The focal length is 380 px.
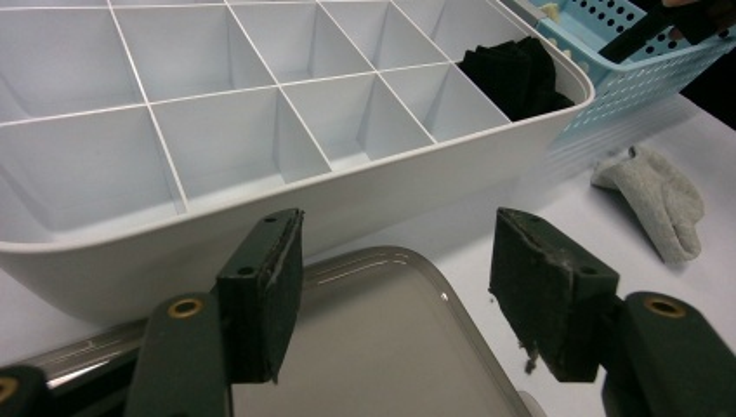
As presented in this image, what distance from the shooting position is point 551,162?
1.012 feet

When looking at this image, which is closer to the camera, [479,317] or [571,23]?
[479,317]

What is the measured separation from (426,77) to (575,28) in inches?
13.93

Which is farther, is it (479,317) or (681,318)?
(479,317)

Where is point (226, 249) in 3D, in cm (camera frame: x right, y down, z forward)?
(-5.4, 1.6, 14.3)

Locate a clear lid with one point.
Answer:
(391, 348)

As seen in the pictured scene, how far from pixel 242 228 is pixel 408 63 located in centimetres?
20.4

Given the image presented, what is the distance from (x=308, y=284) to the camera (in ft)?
0.623

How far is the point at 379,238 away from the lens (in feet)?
0.723

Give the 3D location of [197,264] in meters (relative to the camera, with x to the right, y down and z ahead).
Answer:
(-0.065, 0.022, 0.143)

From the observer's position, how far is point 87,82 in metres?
0.222

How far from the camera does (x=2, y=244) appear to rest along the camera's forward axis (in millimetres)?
97

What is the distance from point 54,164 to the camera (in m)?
0.166

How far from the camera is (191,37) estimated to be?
232 mm

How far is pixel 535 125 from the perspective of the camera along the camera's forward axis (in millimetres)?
200

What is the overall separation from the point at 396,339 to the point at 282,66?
0.691 ft

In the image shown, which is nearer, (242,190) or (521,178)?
(242,190)

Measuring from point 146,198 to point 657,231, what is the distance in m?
0.329
